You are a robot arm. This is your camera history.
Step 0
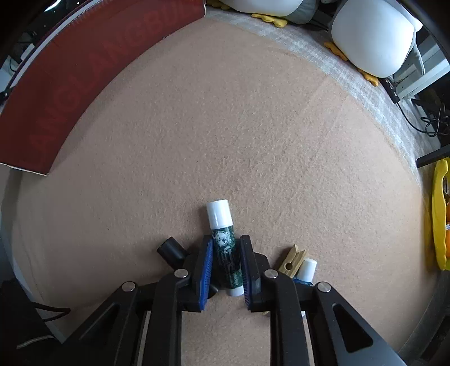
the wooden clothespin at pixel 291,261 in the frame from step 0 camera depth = 11 cm
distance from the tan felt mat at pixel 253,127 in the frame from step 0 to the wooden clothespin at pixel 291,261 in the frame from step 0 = 11 cm
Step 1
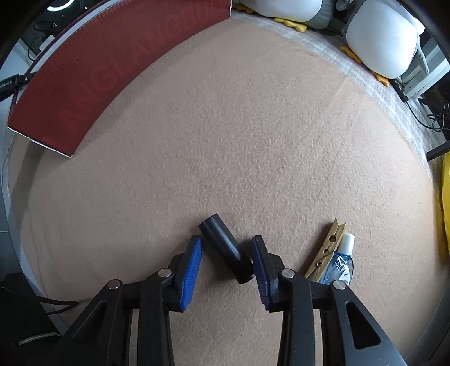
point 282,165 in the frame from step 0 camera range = 13 cm
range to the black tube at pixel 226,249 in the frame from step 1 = 11 cm
